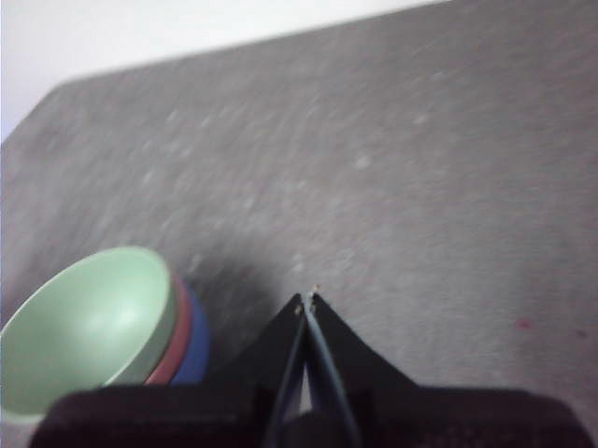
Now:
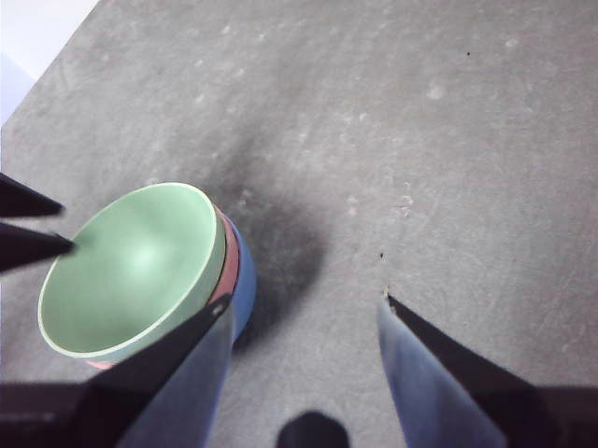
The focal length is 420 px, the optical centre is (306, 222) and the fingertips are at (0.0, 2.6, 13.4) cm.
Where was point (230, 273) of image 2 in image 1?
[182, 334]
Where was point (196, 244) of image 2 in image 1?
[146, 308]
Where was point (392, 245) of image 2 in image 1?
[337, 294]
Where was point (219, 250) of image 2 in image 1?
[169, 313]
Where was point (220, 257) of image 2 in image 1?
[170, 319]
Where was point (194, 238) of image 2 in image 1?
[144, 303]
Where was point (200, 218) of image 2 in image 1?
[150, 285]
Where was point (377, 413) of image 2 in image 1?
out of view
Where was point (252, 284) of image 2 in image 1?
[205, 343]
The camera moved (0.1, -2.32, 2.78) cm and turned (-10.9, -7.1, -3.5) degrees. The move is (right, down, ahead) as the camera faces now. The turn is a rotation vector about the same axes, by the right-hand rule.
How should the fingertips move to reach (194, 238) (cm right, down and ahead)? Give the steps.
In image 1: (144, 303)
Lens distortion: small
With the camera's turn undone = (144, 303) rotated by (10.9, 7.1, 3.5) degrees = (201, 213)
Shift in y = 213 - 238 = -25 px
Pixels from centre = 213 - 222 = -9 px
Depth = (focal length * move down - pixels from centre * move ahead) / shift = (420 * (-2.32) - (-9) * 2.78) / (-25) = (-974.4 - (-25.02)) / (-25) = -949.38 / (-25) = 38.0 cm
Right of the camera = (x - centre x) * depth / focal length = (194 - 306) * 38.0 / 420 = -10.1 cm
Down from the camera = (y - centre y) * depth / focal length = (238 - 222) * 38.0 / 420 = 1.4 cm
Offset = (right, down, depth) - fingertips = (-10.1, 1.4, 38.0) - (0.0, 2.6, 13.4) = (-10.1, -1.2, 24.6) cm
Between the fingers? no
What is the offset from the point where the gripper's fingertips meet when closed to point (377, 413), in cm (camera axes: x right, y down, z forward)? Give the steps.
In image 1: out of view, so can't triangulate
Estimated depth ≈ 30.6 cm
Right of the camera = (x - centre x) * depth / focal length = (377 - 306) * 30.6 / 420 = 5.2 cm
Down from the camera = (y - centre y) * depth / focal length = (413 - 222) * 30.6 / 420 = 13.9 cm
Offset = (right, down, depth) - fingertips = (5.2, 13.9, 30.6) - (0.0, 2.6, 13.4) = (5.2, 11.3, 17.2) cm
Between the fingers? no
